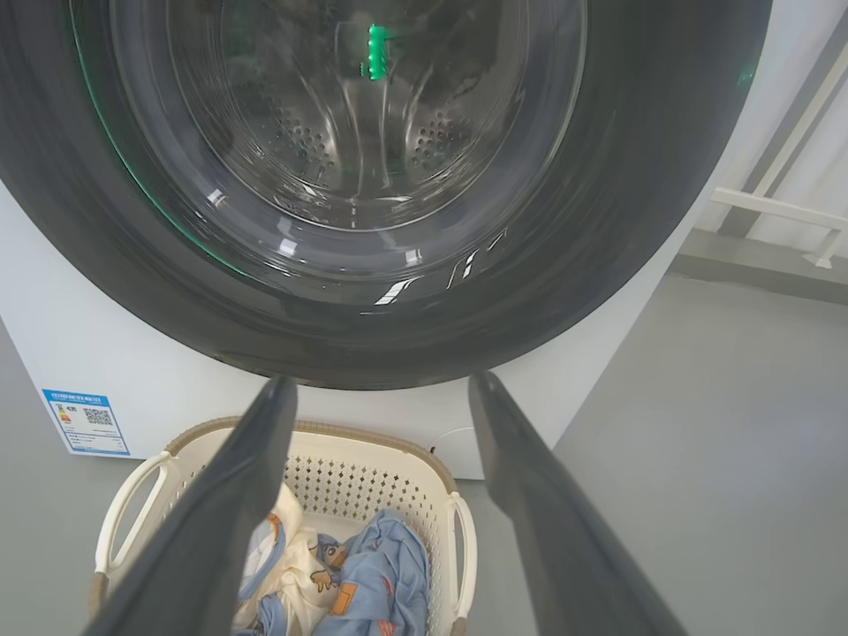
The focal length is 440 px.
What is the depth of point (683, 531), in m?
0.579
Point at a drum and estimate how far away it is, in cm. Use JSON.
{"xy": [360, 150], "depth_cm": 35.3}
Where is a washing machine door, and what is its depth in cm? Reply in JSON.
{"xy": [360, 344], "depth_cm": 37.0}
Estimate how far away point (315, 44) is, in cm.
30.6
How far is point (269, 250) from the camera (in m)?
0.358
